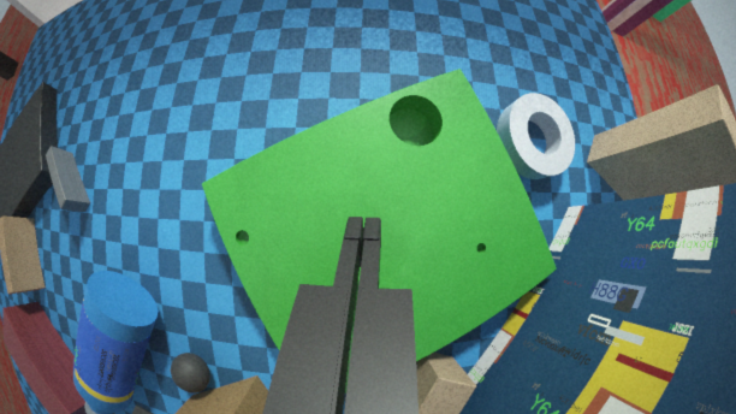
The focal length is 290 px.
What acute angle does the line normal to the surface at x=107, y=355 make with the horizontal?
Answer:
55°
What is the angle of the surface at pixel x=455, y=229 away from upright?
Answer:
90°
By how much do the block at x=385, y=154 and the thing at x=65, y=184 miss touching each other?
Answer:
139 millimeters
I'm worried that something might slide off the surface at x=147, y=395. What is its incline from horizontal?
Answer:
0°
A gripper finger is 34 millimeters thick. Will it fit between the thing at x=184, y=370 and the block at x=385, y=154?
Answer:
yes
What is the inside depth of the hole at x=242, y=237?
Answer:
5 millimeters
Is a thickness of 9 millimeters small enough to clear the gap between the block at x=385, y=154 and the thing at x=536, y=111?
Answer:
yes
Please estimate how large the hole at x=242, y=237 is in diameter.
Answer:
8 millimeters
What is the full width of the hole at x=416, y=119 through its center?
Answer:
31 millimeters
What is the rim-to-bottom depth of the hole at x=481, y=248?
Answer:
5 millimeters
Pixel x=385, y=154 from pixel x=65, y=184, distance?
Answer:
256 millimeters
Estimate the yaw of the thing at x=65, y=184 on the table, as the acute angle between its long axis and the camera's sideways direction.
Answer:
46°
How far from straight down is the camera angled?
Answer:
5°
